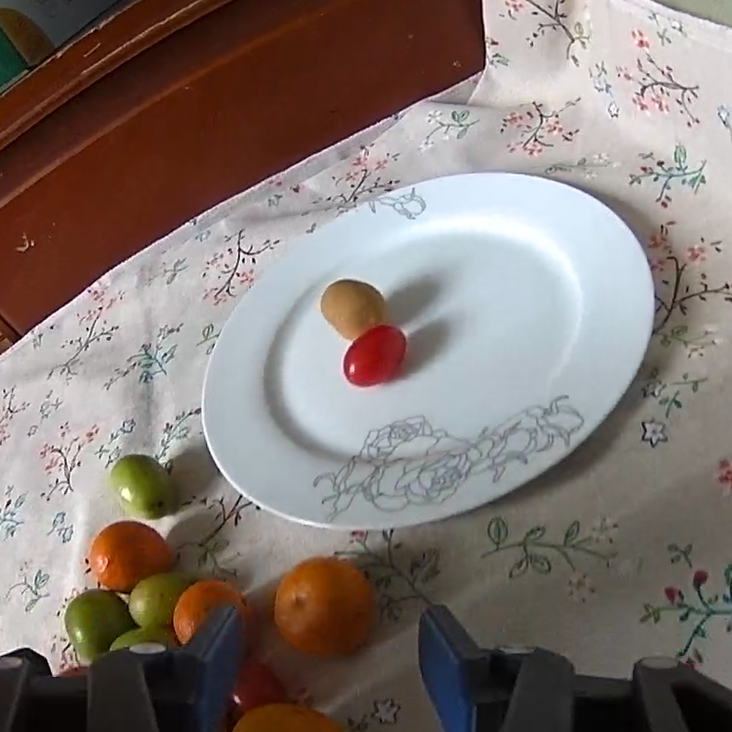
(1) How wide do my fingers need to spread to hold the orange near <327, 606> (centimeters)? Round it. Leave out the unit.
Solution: 3
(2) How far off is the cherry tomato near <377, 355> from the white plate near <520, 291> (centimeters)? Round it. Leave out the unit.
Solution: 7
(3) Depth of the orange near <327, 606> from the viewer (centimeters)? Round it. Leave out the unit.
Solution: 20
